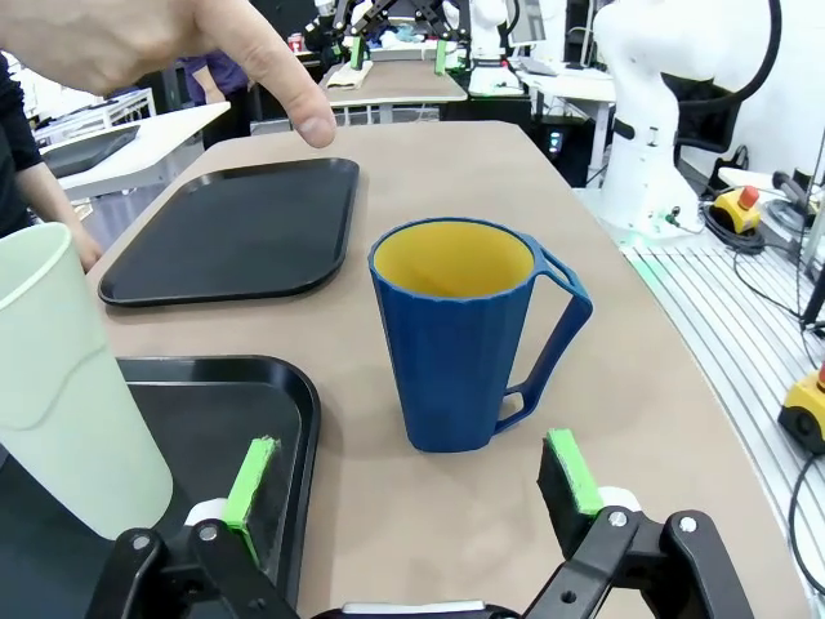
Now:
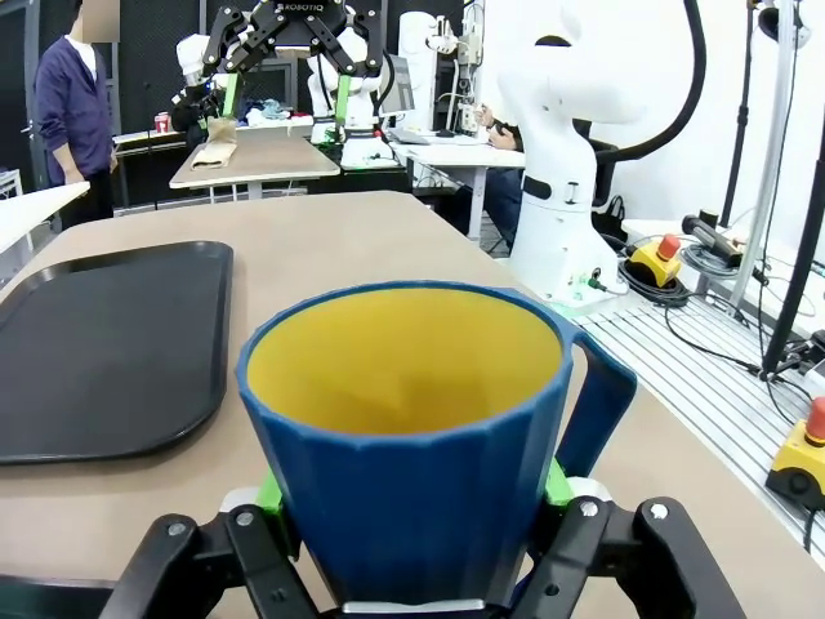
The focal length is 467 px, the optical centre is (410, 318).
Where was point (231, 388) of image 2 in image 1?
[350, 261]
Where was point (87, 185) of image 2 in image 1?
[227, 104]
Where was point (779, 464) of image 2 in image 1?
[789, 402]
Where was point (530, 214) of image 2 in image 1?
[618, 152]
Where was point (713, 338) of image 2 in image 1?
[775, 287]
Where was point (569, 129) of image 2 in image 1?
[656, 79]
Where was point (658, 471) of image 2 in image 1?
[632, 349]
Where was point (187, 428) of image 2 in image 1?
[314, 279]
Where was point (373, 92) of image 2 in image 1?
[500, 25]
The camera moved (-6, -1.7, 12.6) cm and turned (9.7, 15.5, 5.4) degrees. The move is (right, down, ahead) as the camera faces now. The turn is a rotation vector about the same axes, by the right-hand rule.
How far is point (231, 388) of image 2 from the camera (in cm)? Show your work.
Match in image 1: (350, 261)
Lens distortion: too large to triangulate
Depth by eye ≈ 28.9 cm
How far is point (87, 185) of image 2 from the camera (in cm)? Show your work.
Match in image 1: (227, 104)
Lens distortion: too large to triangulate
Depth by eye ≈ 101.9 cm
